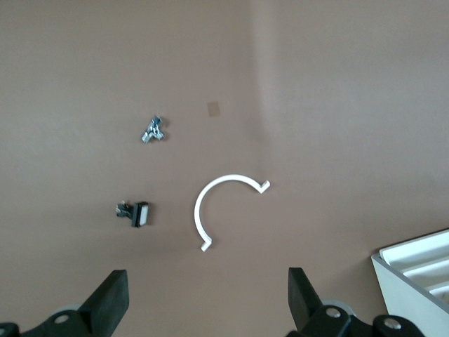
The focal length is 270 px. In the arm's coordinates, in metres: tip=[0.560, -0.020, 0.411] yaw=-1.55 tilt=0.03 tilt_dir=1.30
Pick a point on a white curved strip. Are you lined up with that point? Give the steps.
White curved strip: at (262, 187)
Where the gripper would land: (227, 185)
Offset right in the picture ≈ 0.074 m
Offset up in the picture ≈ -0.006 m
Picture right, in the arm's axes = (cos(yaw), sin(yaw)) = (cos(-1.55), sin(-1.55)) = (0.021, -1.000)
Picture up, in the arm's axes = (-sin(yaw), cos(yaw)) = (1.000, 0.021)
Move = offset right × picture right + offset up × picture up = 0.074 × (0.021, -1.000) + (-0.006) × (1.000, 0.021) = (-0.004, -0.074) m
New position = tip + move = (0.560, -0.020) + (-0.004, -0.074) = (0.556, -0.094) m
Length of the move = √((-0.004)² + (-0.074)²) = 0.074 m
Lined up (within 0.02 m)? 0.074 ≥ 0.02, so no
